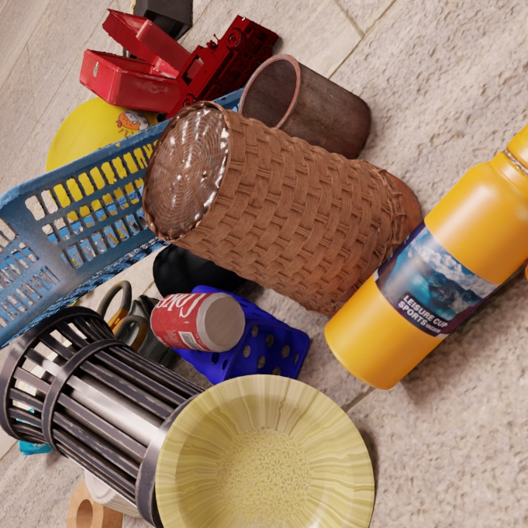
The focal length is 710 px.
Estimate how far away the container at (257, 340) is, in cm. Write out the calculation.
Opposite edges: (174, 350), (310, 339)
Physical size ≈ 14.0 cm
Apparent size = √((310 − 174)² + (350 − 339)²) = 136 px
Depth = focal length × physical size / apparent size = 710 × 14.0 / 136 = 73.1 cm
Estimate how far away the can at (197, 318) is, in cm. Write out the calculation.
Opposite edges: (150, 322), (245, 322)
Physical size ≈ 9.0 cm
Apparent size = 245 − 150 = 95 px
Depth = focal length × physical size / apparent size = 710 × 9.0 / 95 = 67.3 cm
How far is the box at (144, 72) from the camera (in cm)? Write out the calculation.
Opposite edges: (81, 65), (180, 90)
Physical size ≈ 14.9 cm
Apparent size = √((180 − 81)² + (90 − 65)²) = 102 px
Depth = focal length × physical size / apparent size = 710 × 14.9 / 102 = 103.7 cm
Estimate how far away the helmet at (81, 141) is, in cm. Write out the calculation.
Opposite edges: (108, 104), (70, 222)
Physical size ≈ 18.6 cm
Apparent size = √((108 − 70)² + (222 − 104)²) = 124 px
Depth = focal length × physical size / apparent size = 710 × 18.6 / 124 = 106.5 cm
